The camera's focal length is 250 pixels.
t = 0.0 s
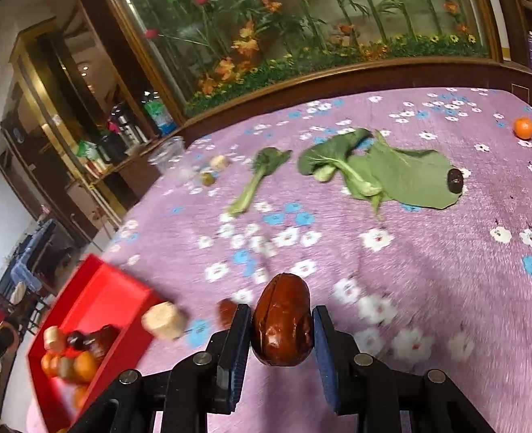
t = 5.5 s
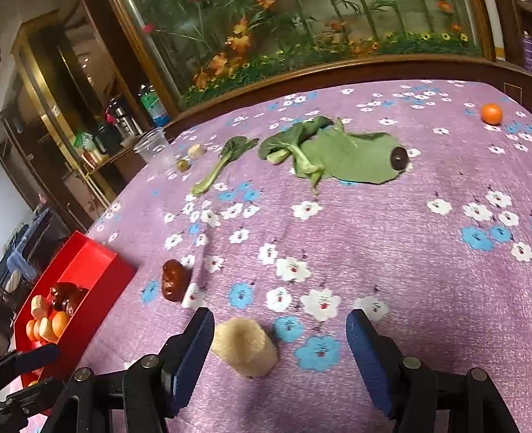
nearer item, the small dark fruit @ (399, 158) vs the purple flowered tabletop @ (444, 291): The purple flowered tabletop
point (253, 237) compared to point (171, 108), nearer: Point (253, 237)
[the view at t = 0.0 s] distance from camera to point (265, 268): 0.22 m
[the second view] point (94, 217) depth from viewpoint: 3.23 m
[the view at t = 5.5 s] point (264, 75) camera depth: 1.15 m
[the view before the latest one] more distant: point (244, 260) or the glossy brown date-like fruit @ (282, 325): Point (244, 260)
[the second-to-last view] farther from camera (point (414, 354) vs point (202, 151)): Point (202, 151)
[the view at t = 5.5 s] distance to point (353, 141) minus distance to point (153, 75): -0.94 m
